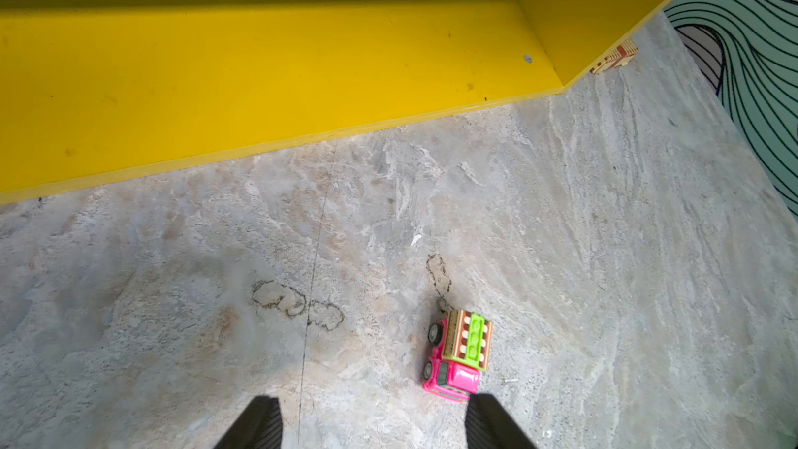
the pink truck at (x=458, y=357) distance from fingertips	11.3 cm
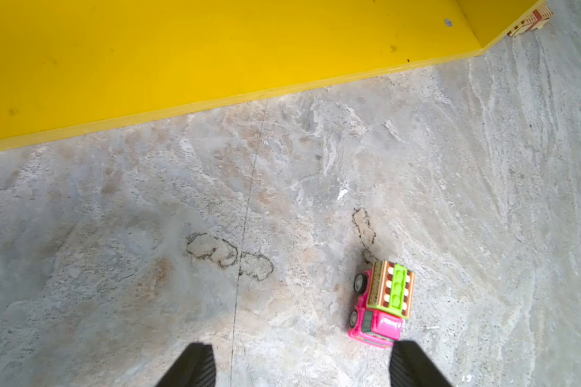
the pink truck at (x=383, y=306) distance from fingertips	11.3 cm
